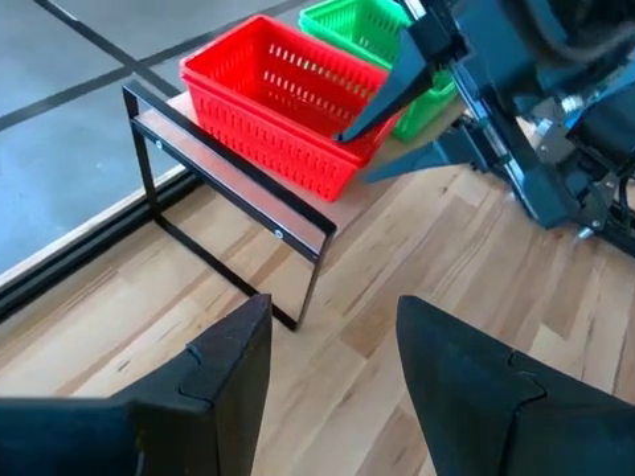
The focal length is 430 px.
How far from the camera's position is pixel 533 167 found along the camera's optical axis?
242 mm

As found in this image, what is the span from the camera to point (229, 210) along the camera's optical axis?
500 millimetres

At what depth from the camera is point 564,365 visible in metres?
0.464

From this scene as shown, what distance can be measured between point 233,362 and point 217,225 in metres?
0.427

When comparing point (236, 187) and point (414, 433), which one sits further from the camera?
point (414, 433)

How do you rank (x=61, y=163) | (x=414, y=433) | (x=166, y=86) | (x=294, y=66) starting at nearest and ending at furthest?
(x=294, y=66)
(x=414, y=433)
(x=61, y=163)
(x=166, y=86)

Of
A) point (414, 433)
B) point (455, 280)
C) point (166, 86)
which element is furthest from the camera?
point (166, 86)

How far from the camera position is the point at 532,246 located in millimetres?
568

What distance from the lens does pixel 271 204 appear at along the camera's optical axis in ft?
1.051

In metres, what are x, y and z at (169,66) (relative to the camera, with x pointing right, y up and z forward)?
(-0.731, 0.847, 2.093)

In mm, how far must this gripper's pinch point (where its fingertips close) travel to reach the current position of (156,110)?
265

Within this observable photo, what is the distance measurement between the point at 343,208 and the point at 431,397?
25.3cm

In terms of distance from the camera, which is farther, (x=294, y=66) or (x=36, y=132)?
(x=36, y=132)

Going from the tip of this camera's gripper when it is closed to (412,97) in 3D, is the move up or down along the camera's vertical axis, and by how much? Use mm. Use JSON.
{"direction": "up", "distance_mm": 106}

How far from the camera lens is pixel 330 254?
1.609ft

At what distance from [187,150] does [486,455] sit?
0.316 metres

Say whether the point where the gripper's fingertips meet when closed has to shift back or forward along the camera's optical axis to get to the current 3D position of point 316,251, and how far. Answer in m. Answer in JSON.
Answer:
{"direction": "forward", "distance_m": 0.195}

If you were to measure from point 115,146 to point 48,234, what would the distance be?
1.563 ft

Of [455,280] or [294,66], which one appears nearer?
[294,66]

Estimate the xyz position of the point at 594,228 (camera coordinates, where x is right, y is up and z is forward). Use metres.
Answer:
(0.375, 0.013, 0.588)

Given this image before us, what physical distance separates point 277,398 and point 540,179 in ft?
0.901

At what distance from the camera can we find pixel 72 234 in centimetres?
42.8

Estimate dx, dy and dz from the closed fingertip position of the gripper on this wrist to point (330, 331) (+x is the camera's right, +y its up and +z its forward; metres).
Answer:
(0.006, -0.074, 0.322)

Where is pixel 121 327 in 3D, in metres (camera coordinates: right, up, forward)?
(-0.182, -0.082, 0.387)

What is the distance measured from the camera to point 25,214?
1.412 m

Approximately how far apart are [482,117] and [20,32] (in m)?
2.518

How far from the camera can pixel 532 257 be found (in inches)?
21.88
